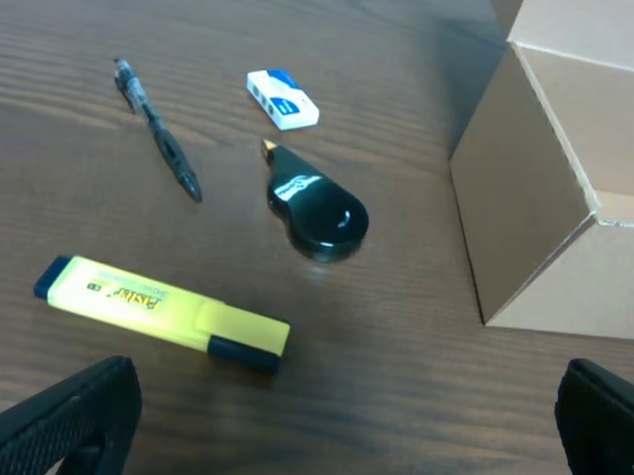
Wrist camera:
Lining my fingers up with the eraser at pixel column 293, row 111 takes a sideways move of 1.4 in to the left.
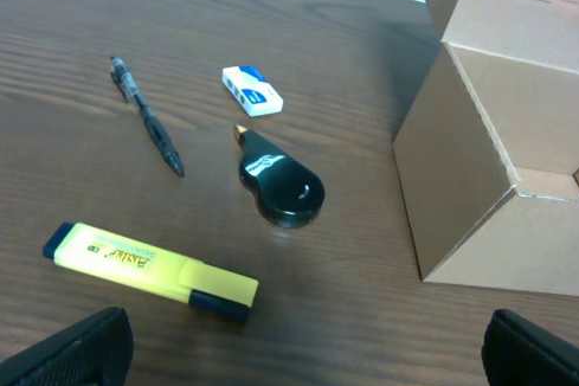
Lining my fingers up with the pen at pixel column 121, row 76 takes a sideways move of 5.8 in to the left.
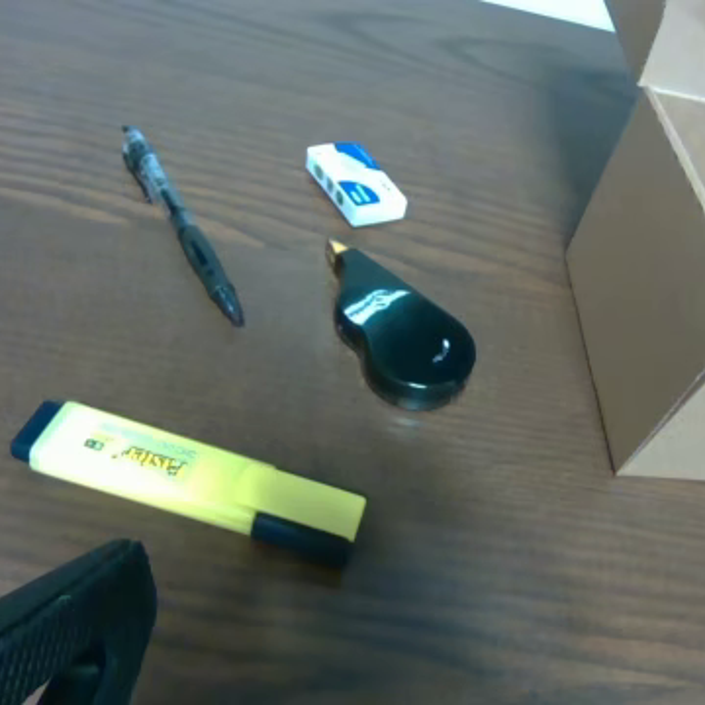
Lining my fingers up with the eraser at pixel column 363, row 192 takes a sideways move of 1.5 in to the left.
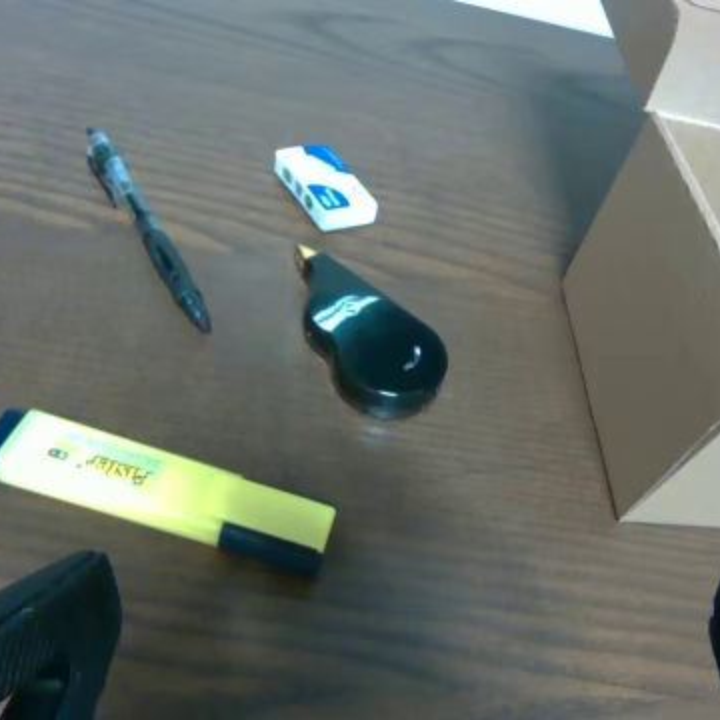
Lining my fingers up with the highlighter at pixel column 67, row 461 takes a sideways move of 4.3 in to the left.
